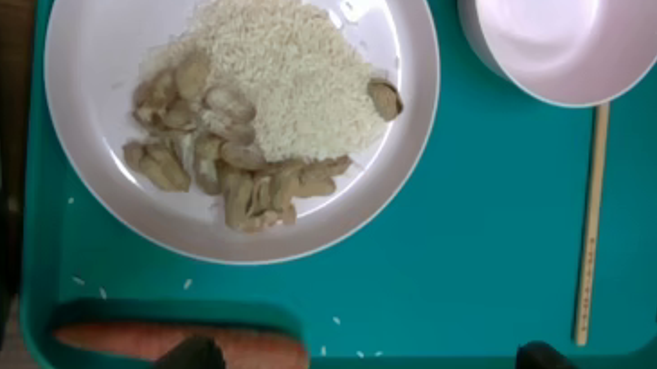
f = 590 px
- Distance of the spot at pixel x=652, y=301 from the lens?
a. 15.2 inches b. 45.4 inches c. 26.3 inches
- a
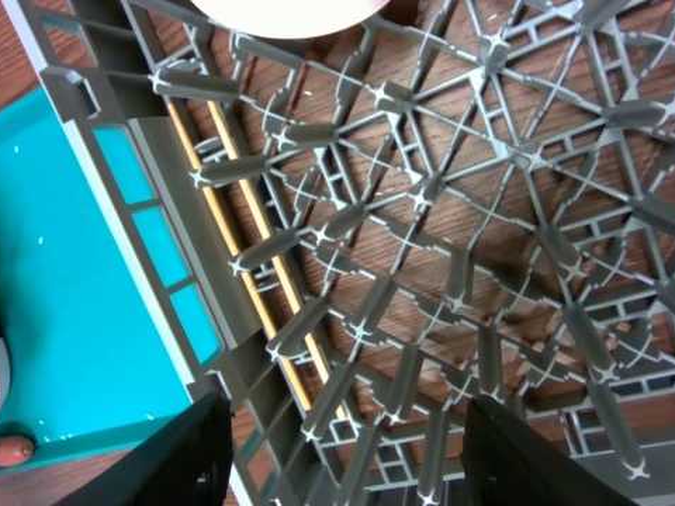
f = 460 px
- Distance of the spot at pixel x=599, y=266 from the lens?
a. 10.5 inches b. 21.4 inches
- a
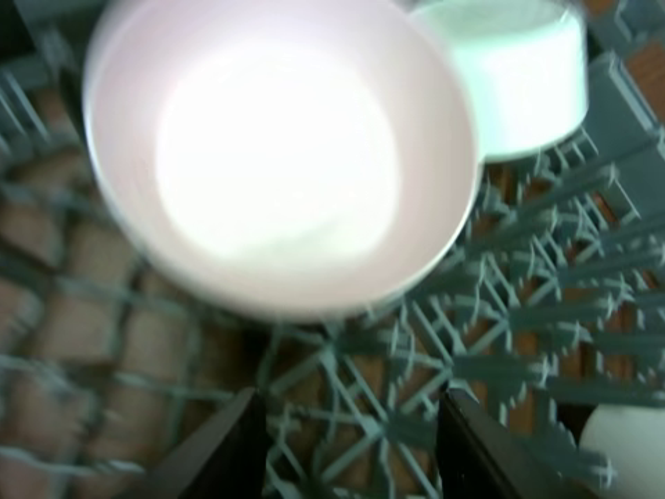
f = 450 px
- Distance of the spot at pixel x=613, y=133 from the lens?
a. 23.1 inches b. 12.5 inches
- b
